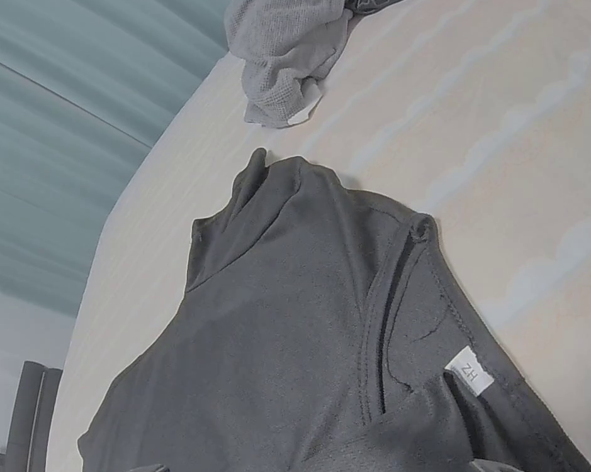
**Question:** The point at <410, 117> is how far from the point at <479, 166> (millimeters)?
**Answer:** 80 millimeters.

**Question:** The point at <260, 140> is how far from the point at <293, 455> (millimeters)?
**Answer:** 351 millimeters.

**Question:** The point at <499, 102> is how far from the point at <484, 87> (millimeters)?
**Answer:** 22 millimeters.

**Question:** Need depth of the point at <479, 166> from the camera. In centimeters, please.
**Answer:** 16.6 centimeters.

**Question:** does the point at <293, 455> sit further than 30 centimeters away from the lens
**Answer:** Nope.

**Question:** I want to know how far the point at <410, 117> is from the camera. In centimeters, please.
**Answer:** 22.9 centimeters.

